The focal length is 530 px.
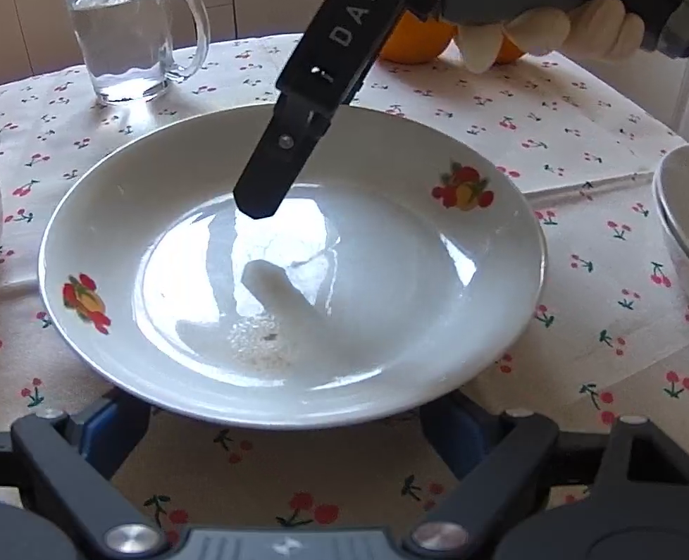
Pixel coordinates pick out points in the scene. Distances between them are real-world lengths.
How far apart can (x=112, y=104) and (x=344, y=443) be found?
0.30 meters

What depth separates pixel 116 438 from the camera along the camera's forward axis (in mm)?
111

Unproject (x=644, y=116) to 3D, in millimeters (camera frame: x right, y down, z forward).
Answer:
(243, -126, 356)

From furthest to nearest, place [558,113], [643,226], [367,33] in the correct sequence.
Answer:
[558,113], [643,226], [367,33]

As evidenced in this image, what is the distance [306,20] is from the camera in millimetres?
1063

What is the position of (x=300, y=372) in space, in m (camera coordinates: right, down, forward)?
(-0.013, 0.029, 0.160)

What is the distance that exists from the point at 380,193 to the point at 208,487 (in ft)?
0.46

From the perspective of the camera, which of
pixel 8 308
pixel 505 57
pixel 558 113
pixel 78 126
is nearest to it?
pixel 8 308

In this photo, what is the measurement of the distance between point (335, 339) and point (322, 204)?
0.236 feet

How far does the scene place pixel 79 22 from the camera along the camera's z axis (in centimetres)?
29.1

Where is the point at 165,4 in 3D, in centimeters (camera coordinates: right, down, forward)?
(-11.7, -18.7, 30.6)

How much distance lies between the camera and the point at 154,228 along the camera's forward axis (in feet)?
0.65

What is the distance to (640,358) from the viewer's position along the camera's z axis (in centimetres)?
18.8

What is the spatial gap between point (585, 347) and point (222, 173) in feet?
0.55

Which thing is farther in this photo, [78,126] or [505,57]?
[505,57]

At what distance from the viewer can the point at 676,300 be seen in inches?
8.32

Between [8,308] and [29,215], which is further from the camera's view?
[29,215]

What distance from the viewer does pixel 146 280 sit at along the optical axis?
0.599 ft

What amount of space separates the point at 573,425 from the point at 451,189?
0.336 feet

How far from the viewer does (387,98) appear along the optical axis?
0.35 m

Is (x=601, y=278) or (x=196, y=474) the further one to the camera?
(x=601, y=278)

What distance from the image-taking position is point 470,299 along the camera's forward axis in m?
0.18

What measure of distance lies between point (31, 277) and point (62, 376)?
0.06 metres
